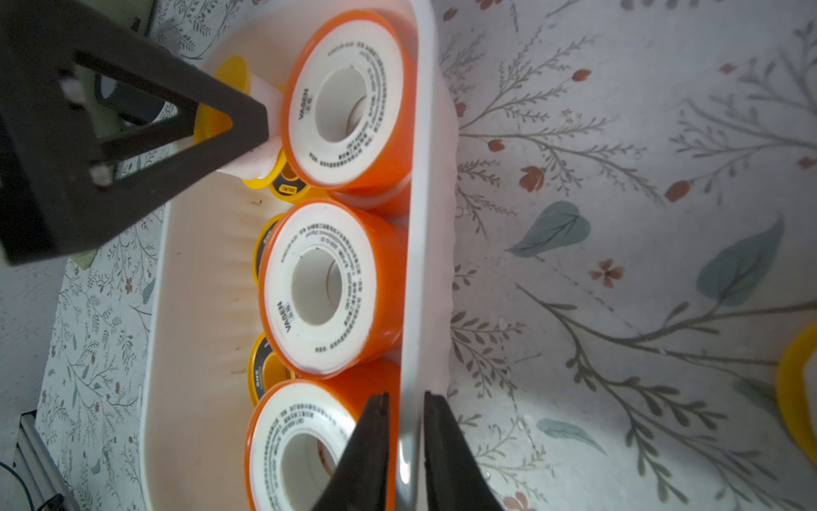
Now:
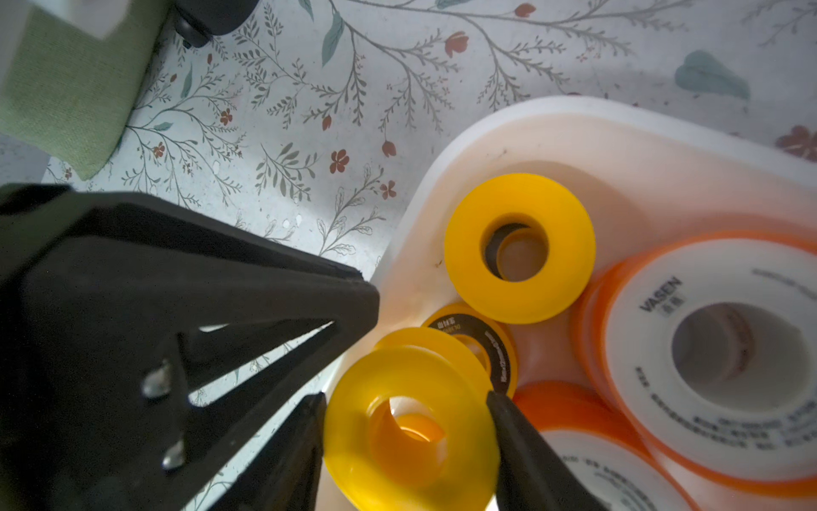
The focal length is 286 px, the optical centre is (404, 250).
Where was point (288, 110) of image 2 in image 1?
hidden
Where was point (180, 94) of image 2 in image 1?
hidden
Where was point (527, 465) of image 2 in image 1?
on the gripper
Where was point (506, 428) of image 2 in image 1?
on the gripper
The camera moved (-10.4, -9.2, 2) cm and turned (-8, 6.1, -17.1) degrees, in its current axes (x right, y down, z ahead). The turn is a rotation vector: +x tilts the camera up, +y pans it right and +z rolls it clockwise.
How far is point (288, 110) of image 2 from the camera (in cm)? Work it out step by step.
Same point in image 1: hidden, so can't triangulate
Depth ≈ 23.0 cm
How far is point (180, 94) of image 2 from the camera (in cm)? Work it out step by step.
Same point in image 1: hidden, so can't triangulate
Depth ≈ 28.0 cm
